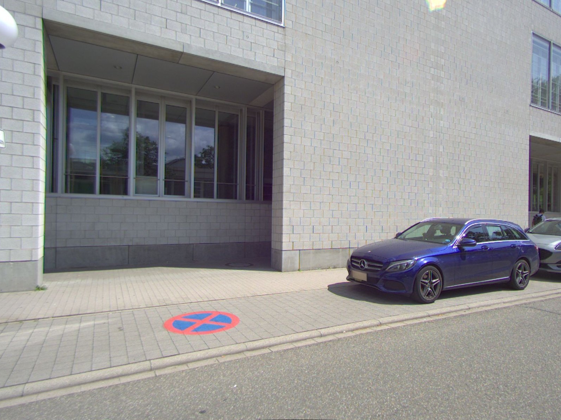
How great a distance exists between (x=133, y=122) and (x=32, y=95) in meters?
3.57

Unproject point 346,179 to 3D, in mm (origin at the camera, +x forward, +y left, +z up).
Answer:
(9545, -1864, 831)

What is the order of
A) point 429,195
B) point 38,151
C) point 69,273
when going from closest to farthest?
point 38,151 < point 69,273 < point 429,195

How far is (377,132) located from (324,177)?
2.32 meters

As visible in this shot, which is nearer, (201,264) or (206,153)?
(201,264)

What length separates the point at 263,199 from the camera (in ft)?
36.9

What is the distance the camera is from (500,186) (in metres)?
12.9

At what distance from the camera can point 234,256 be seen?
10.3 m

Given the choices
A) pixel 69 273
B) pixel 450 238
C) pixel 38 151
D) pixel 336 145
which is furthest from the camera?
pixel 336 145

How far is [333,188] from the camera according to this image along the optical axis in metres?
9.34

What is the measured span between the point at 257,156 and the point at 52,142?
5567 mm

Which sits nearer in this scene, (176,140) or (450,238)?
(450,238)

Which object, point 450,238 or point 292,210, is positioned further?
point 292,210

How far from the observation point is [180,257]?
32.8 feet

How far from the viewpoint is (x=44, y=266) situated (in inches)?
326

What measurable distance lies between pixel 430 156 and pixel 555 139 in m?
8.69

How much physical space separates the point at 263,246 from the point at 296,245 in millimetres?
2673

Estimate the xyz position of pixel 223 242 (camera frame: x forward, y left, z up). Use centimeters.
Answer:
(1070, 174, -95)

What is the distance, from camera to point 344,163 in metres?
9.52

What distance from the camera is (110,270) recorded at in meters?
7.81

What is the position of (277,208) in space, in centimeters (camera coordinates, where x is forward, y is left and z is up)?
(870, 6, 5)

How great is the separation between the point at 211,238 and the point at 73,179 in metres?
3.89

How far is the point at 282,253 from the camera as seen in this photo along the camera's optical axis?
28.4 ft
